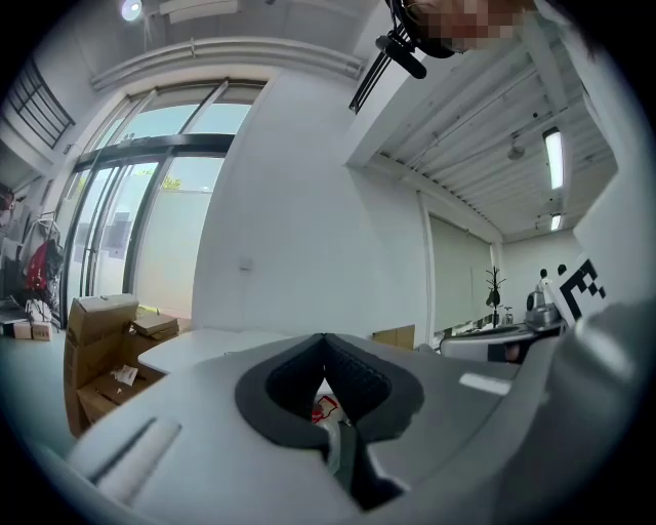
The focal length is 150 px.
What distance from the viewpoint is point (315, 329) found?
114.6 centimetres

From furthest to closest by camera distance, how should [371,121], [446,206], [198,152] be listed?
[446,206]
[198,152]
[371,121]

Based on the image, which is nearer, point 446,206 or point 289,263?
point 289,263

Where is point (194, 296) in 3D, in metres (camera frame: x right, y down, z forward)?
(-0.938, 0.269, 0.893)

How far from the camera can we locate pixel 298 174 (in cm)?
134.6

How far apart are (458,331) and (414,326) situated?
1.685 m

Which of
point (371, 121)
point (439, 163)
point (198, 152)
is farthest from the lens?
point (439, 163)

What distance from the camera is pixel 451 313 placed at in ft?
6.916

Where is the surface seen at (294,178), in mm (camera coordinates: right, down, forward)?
(-283, -750, 1323)

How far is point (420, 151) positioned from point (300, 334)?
242.7cm

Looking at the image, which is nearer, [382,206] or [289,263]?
[289,263]

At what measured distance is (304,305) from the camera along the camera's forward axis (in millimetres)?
1160

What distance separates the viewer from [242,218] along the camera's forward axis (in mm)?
1117

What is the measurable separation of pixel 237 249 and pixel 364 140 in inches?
59.19

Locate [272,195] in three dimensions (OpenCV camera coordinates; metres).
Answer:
(-0.454, -0.551, 1.228)

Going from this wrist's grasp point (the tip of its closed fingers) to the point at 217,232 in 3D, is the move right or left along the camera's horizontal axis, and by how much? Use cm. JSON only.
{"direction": "left", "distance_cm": 83.0}

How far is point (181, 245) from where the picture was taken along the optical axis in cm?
119.0

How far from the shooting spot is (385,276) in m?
1.473

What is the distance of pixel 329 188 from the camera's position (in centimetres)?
143.3

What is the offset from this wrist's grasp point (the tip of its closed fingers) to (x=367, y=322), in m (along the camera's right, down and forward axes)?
(0.374, 0.518, 1.198)

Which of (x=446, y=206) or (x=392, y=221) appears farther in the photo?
(x=446, y=206)

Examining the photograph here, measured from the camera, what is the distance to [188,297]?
1.138 metres

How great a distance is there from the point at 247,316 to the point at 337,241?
37.33 inches

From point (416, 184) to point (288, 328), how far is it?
92.96 inches

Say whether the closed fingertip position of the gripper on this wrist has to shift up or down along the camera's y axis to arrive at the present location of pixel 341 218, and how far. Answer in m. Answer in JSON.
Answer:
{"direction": "up", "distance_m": 0.434}

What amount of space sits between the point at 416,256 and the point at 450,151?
4.701 feet

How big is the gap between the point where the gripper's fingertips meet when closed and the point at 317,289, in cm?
112.2
